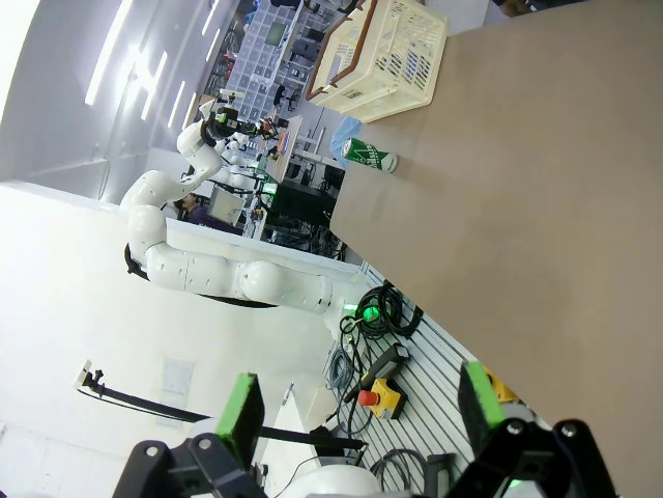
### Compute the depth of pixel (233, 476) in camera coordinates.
81 millimetres

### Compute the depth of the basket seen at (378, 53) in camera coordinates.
735 millimetres

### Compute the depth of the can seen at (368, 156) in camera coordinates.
975 millimetres

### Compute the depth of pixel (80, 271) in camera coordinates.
1201 millimetres

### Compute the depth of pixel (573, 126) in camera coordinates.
423 millimetres

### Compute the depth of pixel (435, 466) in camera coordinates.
612 millimetres

